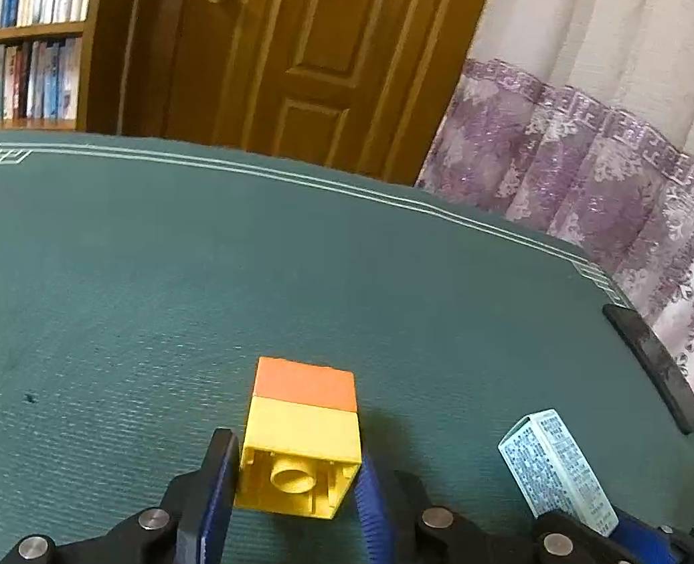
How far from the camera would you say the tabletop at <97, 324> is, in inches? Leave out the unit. 6.4
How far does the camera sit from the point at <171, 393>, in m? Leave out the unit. 0.149
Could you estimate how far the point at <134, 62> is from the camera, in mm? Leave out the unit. 867
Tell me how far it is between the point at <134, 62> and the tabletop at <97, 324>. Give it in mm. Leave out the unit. 1024
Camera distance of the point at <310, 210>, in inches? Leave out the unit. 12.3
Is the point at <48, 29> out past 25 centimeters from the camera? yes
